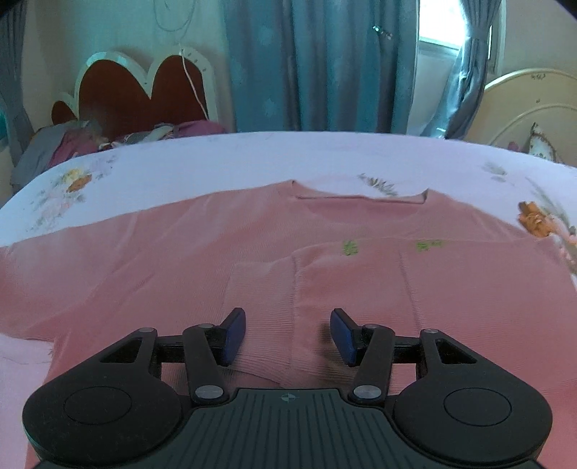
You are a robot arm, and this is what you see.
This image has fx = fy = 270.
(1) please estimate depth for the red headboard at <137, 93>
[millimeters] Return JSON.
Solution: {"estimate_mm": 1126}
(2) Which lies at a shorter distance from the camera: point <262, 47> or the pink sweater at <180, 253>? Return JSON.
Solution: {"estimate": "pink sweater at <180, 253>"}
(3) With point <168, 234> as zero, what's the depth of point <90, 101>, in millimeters? Return JSON.
Solution: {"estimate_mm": 884}
(4) How far is the red headboard at <137, 93> from the pink sweater at <180, 253>, in millimeters? Return JSON.
Solution: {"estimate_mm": 1424}
(5) please estimate depth for point <260, 321>
[millimeters] Return JSON.
Solution: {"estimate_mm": 178}
(6) Depth-wise, point <431, 213> or point <107, 75>: which comes first? Return JSON.
Solution: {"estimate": "point <431, 213>"}
(7) Give me the range from the camera to point <260, 101>. [millimeters] Return JSON.
Solution: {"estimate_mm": 1097}
